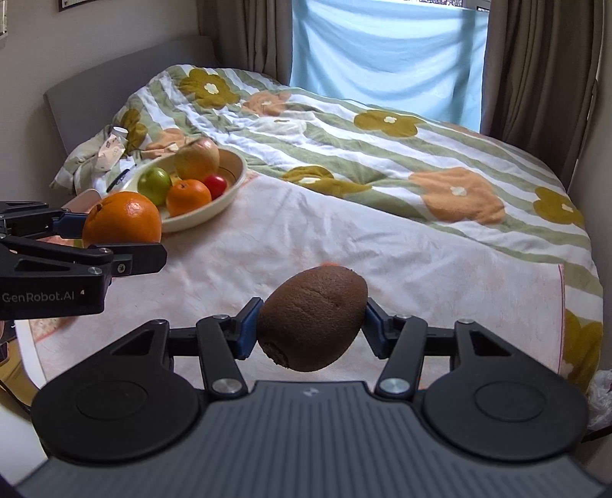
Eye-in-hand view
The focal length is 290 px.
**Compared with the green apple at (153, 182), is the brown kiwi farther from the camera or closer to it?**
Closer

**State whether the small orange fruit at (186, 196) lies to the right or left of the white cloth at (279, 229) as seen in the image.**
Left

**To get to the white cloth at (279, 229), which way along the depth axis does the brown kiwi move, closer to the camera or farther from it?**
Farther

